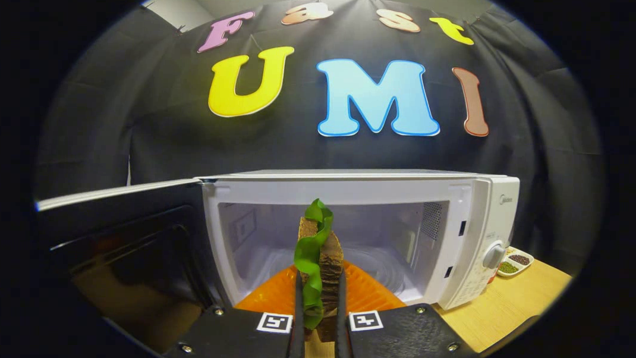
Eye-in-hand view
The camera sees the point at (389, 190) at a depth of 7.2 in.
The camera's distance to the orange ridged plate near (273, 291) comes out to 3.6 in.
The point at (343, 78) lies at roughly 20.2 in from the camera.
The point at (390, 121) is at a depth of 19.7 in.
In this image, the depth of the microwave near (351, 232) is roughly 18.2 in.
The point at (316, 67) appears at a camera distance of 20.6 in.
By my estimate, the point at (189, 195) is 6.1 in from the camera.
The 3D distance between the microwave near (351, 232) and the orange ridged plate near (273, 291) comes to 15.6 in.
